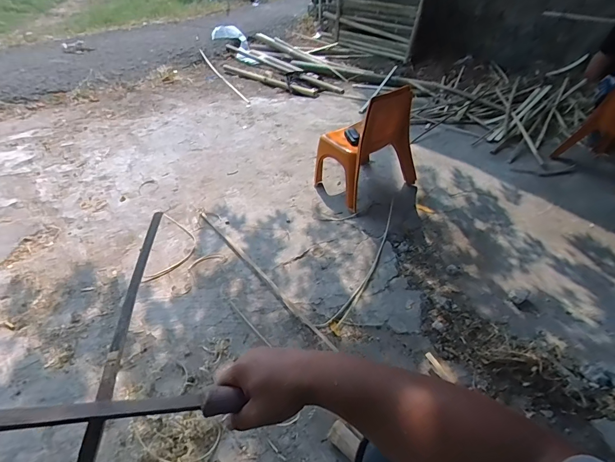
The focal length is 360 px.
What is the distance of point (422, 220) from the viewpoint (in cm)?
148.8

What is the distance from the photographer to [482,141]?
237.7 centimetres

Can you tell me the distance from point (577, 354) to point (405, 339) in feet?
1.758

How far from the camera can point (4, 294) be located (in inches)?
44.50

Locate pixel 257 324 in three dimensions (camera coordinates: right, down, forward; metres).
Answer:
(-0.147, 0.274, 1.053)

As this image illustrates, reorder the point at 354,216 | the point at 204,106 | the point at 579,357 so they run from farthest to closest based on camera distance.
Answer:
1. the point at 204,106
2. the point at 354,216
3. the point at 579,357

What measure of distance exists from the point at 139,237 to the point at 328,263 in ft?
2.377

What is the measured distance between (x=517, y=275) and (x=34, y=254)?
1776mm

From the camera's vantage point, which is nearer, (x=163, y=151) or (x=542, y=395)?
(x=542, y=395)

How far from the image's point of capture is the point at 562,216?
1.733 meters

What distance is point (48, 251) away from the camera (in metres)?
1.307

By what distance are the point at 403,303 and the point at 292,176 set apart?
90.1 cm

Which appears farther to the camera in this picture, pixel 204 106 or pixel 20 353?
pixel 204 106

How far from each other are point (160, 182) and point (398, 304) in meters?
1.234

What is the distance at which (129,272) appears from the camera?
1.212 metres

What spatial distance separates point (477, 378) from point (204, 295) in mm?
825

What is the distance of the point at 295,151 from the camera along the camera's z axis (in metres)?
1.974

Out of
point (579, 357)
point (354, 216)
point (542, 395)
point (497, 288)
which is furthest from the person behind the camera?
point (354, 216)

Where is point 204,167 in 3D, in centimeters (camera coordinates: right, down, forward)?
(-52.0, -32.1, 182.0)

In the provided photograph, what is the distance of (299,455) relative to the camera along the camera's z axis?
2.576 feet

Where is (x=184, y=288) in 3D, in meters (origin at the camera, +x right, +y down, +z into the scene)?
(-0.396, 0.185, 1.156)

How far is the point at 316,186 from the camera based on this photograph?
168.2 centimetres

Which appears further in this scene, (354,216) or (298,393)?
(354,216)
